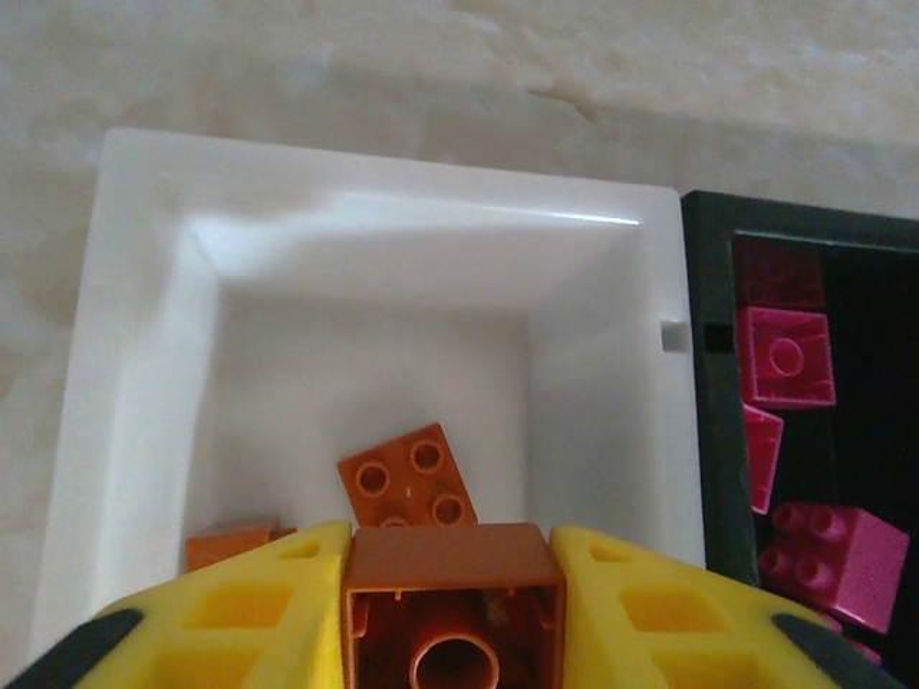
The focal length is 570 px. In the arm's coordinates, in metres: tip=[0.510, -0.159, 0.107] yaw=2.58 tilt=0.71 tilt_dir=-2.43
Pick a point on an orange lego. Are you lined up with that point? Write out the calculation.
Orange lego: at (448, 576)
Where the gripper would land, going straight down: (454, 555)
Offset right in the picture ≈ -0.005 m
Offset up in the picture ≈ -0.002 m
Picture right, in the arm's axes = (cos(yaw), sin(yaw)) = (cos(2.58), sin(2.58)) = (-0.846, 0.533)
Picture up, in the arm's axes = (-sin(yaw), cos(yaw)) = (-0.533, -0.846)
Move = offset right * picture right + offset up * picture up = -0.005 * (-0.846, 0.533) + (-0.002) * (-0.533, -0.846) = (0.005, -0.001) m
New position = tip + move = (0.510, -0.159) + (0.005, -0.001) = (0.515, -0.160) m
Length of the move = sqrt(0.005^2 + (-0.001)^2) = 0.005 m
Lined up (within 0.02 m)? 0.005 < 0.02, so yes
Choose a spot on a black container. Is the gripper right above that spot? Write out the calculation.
Black container: at (711, 361)
Where the gripper would land, going straight down: (454, 555)
Offset right in the picture ≈ 0.058 m
Offset up in the picture ≈ 0.037 m
Picture right, in the arm's axes = (cos(yaw), sin(yaw)) = (cos(2.58), sin(2.58)) = (-0.846, 0.533)
Picture up, in the arm's axes = (-sin(yaw), cos(yaw)) = (-0.533, -0.846)
Move = offset right * picture right + offset up * picture up = 0.058 * (-0.846, 0.533) + 0.037 * (-0.533, -0.846) = (-0.069, 0.000) m
New position = tip + move = (0.510, -0.159) + (-0.069, 0.000) = (0.441, -0.159) m
Length of the move = sqrt((-0.069)^2 + 0.000^2) = 0.069 m
Lined up (within 0.02 m)? 0.069 >= 0.02, so no
